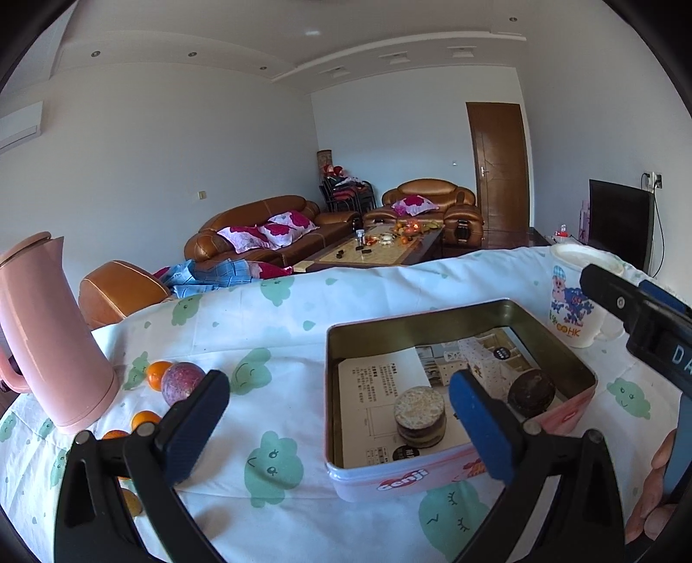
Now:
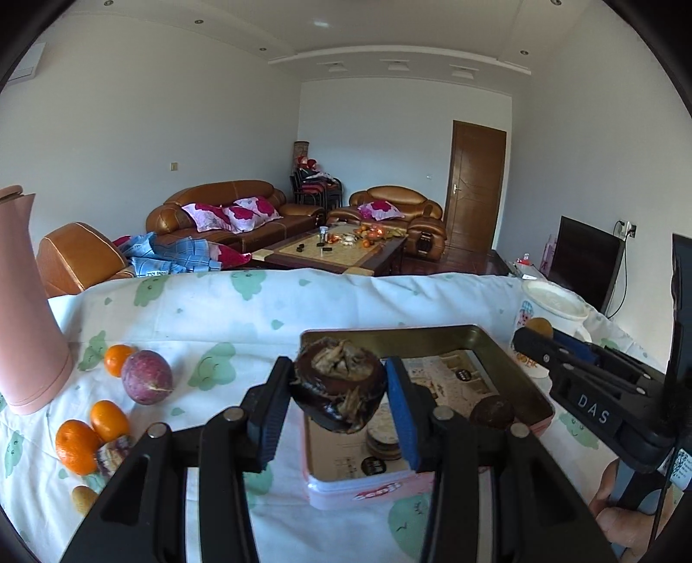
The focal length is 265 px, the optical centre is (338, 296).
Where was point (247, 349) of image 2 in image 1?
[281, 352]
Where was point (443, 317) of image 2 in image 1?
[474, 296]
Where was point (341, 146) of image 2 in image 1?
[363, 148]
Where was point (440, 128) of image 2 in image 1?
[455, 113]
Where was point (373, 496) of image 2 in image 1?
[400, 486]
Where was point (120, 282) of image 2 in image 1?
[158, 306]
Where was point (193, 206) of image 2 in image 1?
[228, 229]
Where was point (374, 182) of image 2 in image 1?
[403, 178]
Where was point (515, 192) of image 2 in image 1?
[541, 164]
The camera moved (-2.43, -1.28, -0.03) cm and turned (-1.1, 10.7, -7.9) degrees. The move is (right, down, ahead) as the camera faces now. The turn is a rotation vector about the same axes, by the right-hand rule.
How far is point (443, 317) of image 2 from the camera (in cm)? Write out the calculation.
Same point in image 1: (474, 296)
Lens distortion: too large to triangulate
Depth by eye ≈ 31.3 cm
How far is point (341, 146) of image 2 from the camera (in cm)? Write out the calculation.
Same point in image 1: (363, 148)
Lens distortion: too large to triangulate
Depth by eye ≈ 390.0 cm
